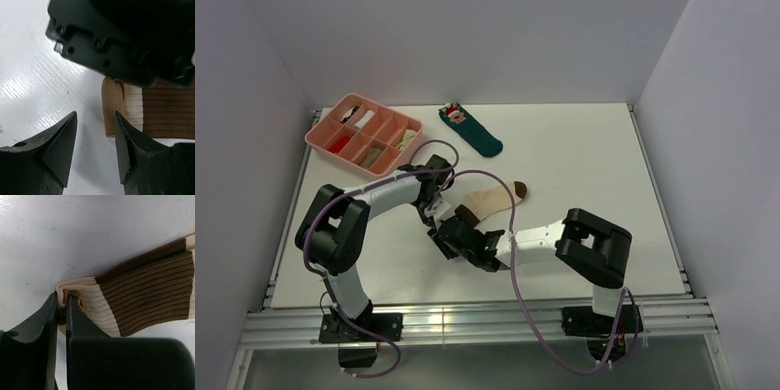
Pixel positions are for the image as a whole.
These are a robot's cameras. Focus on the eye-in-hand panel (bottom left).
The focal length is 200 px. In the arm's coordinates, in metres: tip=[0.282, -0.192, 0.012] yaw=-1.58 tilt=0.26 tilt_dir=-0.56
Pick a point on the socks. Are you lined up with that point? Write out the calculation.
Socks: at (147, 289)
Where the gripper would land: (63, 292)
Gap right in the picture: about 0.065 m
Gap up in the picture: about 0.004 m
Picture right, in the arm's axes = (cos(yaw), sin(yaw)) = (cos(-1.58), sin(-1.58)) = (-0.009, -1.000)
Picture up, in the arm's axes = (-sin(yaw), cos(yaw)) = (1.000, -0.009)
Move = gap right * picture right + gap up * picture up = 0.065 * (-0.009, -1.000) + 0.004 * (1.000, -0.009) = (0.003, -0.065) m
New position = tip + move = (0.282, -0.192) + (0.003, -0.065) = (0.285, -0.257) m
Distance to move = sqrt(0.003^2 + (-0.065)^2) = 0.065 m
Lined up (within 0.02 m)? 0.065 >= 0.02, so no
